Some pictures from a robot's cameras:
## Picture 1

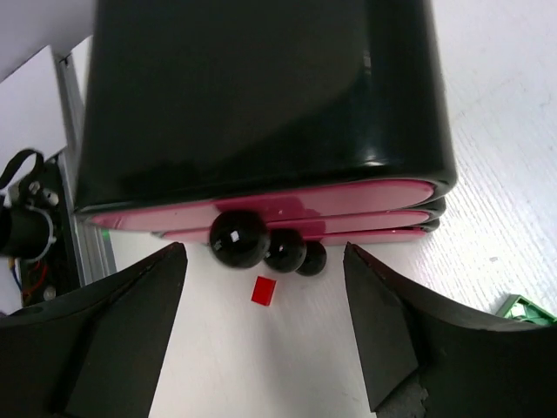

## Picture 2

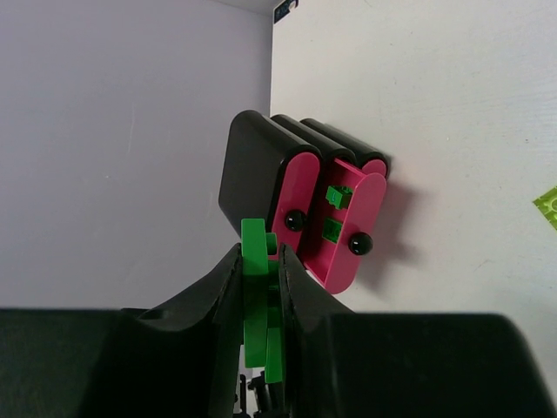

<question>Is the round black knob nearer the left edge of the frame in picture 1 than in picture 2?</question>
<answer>yes</answer>
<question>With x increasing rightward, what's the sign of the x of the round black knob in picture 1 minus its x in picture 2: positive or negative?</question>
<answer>negative</answer>
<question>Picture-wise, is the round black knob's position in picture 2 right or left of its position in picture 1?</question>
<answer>right</answer>
